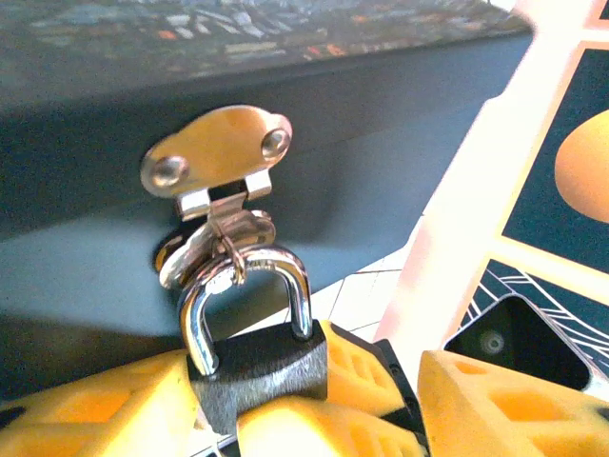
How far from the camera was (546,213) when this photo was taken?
58.2 cm

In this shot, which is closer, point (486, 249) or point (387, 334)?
point (486, 249)

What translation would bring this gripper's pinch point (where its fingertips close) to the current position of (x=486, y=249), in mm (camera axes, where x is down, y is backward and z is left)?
(-2, -530, -305)

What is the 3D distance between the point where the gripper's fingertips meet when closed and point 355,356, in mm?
40

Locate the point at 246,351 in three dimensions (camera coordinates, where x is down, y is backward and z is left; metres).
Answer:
(0.029, -0.090, 0.013)

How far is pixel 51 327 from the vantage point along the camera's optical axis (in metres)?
0.064

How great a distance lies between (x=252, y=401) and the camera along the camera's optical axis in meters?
0.088

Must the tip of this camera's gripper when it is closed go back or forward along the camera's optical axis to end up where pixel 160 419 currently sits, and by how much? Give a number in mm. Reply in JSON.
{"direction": "back", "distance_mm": 23}

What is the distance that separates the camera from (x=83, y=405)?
0.228ft

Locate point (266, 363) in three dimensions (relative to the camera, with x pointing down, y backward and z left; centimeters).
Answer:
(3.1, -8.9, 0.9)

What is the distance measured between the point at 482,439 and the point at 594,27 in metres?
0.731

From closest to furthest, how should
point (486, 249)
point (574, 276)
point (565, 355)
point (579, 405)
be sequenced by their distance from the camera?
point (579, 405) → point (565, 355) → point (574, 276) → point (486, 249)

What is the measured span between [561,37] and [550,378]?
0.652 m

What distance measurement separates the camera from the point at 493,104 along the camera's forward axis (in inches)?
24.58

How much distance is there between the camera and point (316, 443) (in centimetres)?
8.7

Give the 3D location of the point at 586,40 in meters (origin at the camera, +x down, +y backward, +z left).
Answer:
(-0.288, -0.566, -0.431)

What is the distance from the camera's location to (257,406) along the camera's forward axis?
0.295 ft

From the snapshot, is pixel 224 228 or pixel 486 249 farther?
pixel 486 249

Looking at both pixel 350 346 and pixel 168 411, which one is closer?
pixel 168 411

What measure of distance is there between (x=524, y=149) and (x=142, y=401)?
0.679m

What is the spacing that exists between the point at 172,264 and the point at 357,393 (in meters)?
0.080

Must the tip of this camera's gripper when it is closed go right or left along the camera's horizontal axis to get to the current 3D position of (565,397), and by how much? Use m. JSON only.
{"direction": "right", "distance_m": 0.046}

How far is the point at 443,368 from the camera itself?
0.079 m

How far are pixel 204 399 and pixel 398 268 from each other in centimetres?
57.2

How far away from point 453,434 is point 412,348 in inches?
25.84

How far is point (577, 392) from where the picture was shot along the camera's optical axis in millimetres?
69

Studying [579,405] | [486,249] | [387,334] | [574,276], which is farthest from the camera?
[387,334]
